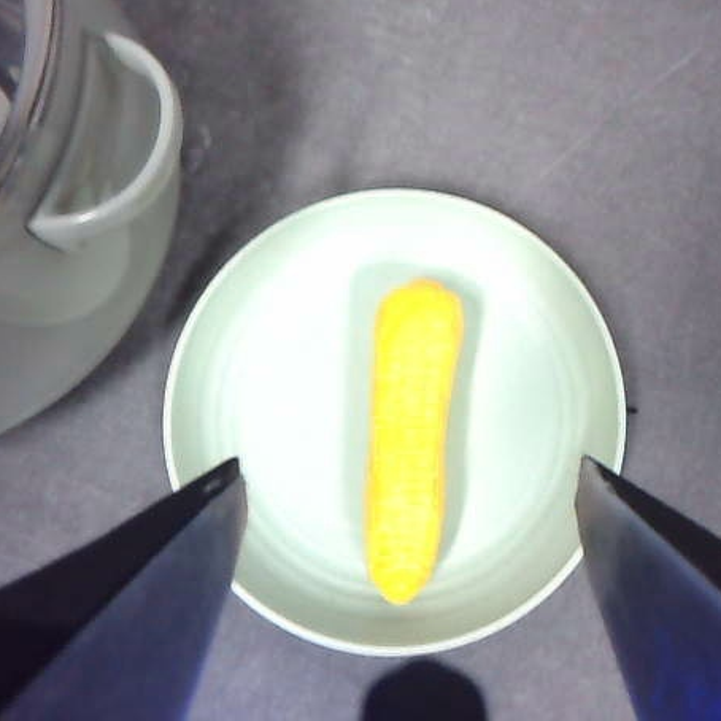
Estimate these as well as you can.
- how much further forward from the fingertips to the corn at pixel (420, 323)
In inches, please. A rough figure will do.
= 7
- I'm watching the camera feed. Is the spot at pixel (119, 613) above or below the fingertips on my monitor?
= below
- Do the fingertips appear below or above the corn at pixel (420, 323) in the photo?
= below
